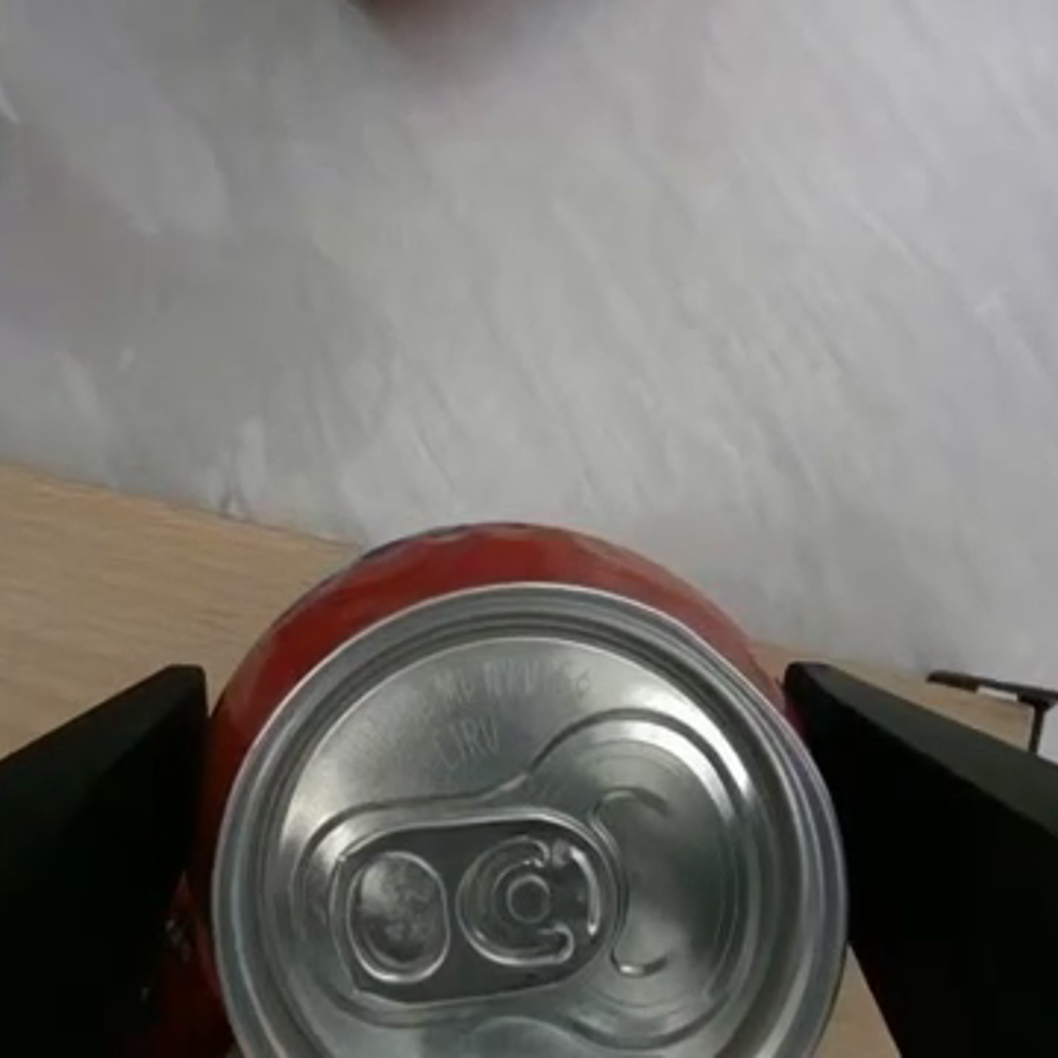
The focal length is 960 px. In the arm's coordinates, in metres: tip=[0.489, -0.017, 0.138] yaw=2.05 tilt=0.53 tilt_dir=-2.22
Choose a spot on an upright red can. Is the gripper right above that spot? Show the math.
Upright red can: at (518, 853)
Where the gripper would land: (480, 704)
Offset right in the picture: about 0.007 m
Offset up in the picture: about -0.010 m
Picture right, in the arm's axes = (cos(yaw), sin(yaw)) = (cos(2.05), sin(2.05)) = (-0.461, 0.887)
Picture up, in the arm's axes = (-sin(yaw), cos(yaw)) = (-0.887, -0.461)
Move = offset right * picture right + offset up * picture up = 0.007 * (-0.461, 0.887) + (-0.010) * (-0.887, -0.461) = (0.006, 0.011) m
Goal = tip + move = (0.489, -0.017) + (0.006, 0.011) = (0.495, -0.006) m
Length of the move = sqrt(0.006^2 + 0.011^2) = 0.013 m
Lined up (within 0.02 m)? 0.013 < 0.02, so yes
